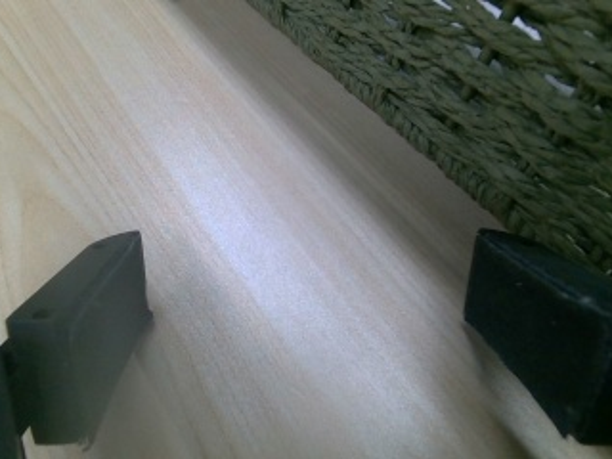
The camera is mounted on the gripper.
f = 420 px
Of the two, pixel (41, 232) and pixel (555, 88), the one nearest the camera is pixel (555, 88).
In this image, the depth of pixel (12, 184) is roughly 11.5 cm.
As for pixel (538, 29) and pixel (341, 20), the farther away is pixel (341, 20).
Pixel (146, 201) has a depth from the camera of 11.5 cm.
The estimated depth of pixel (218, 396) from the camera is 9.1 cm.
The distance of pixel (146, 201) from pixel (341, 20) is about 7.8 cm.
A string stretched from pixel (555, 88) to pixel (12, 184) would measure 14.0 cm.
